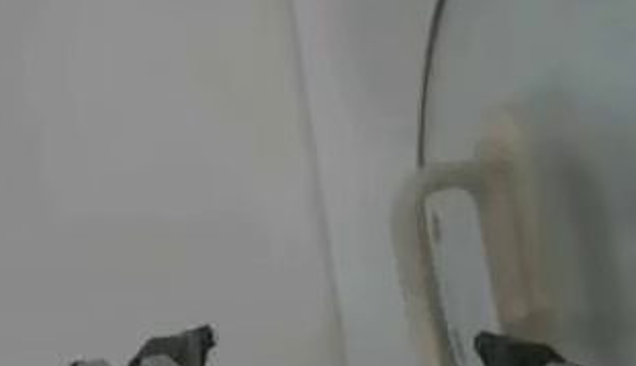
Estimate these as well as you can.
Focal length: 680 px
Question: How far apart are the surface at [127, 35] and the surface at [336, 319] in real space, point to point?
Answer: 12.4 inches

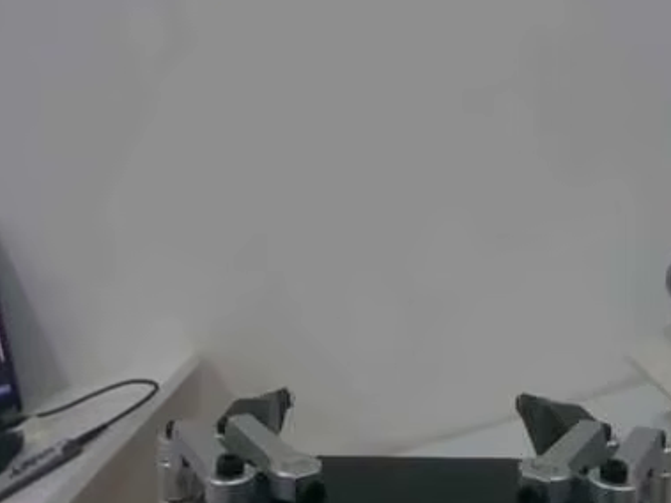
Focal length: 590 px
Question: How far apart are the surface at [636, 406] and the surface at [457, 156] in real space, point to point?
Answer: 13.8 inches

